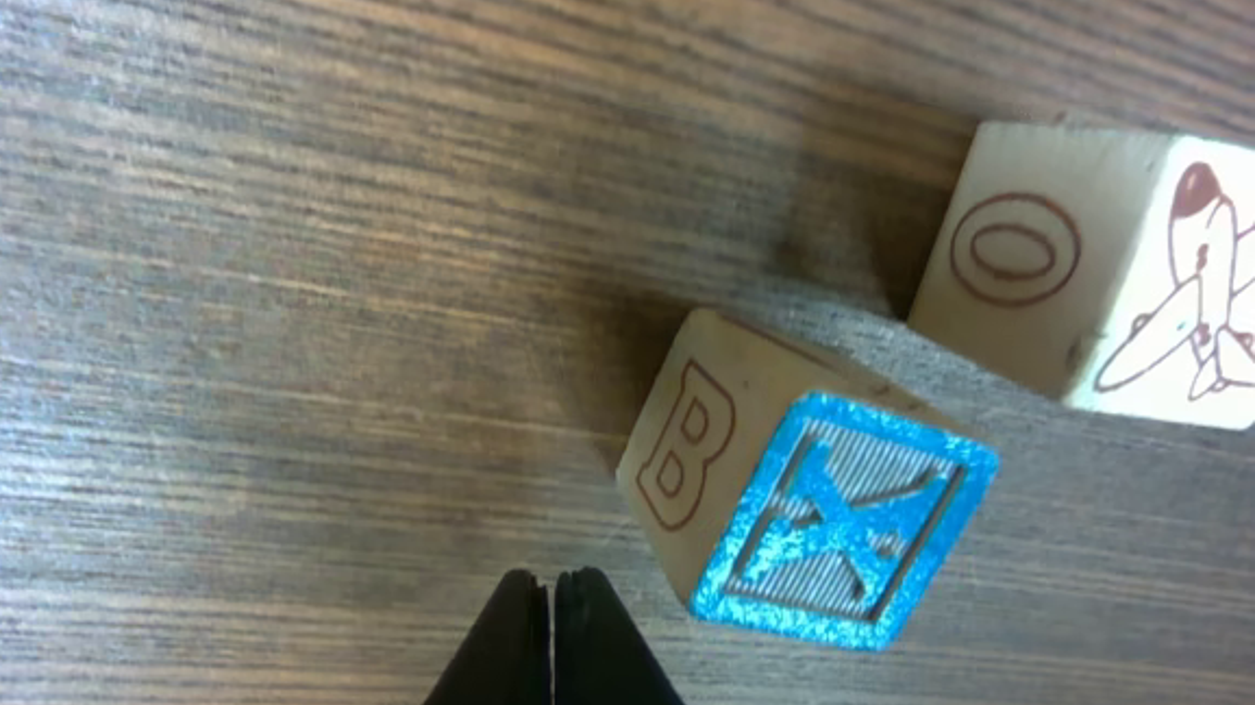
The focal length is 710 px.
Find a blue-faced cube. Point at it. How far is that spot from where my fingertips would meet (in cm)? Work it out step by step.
Where the fingertips would meet: at (552, 606), depth ≈ 9.5 cm
Blue-faced cube: at (803, 484), depth ≈ 7.9 cm
Forward = object depth − fingertip depth = 7.9 − 9.5 = -1.6 cm
Right of the fingertips ≈ 2.8 cm
Down from the fingertips ≈ -1.9 cm
Total distance = √(forward² + right² + down²) = √((-1.6)² + 2.8² + (-1.9)²) = 3.7 cm
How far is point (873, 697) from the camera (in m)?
0.13
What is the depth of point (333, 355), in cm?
9.2
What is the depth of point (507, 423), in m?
0.10
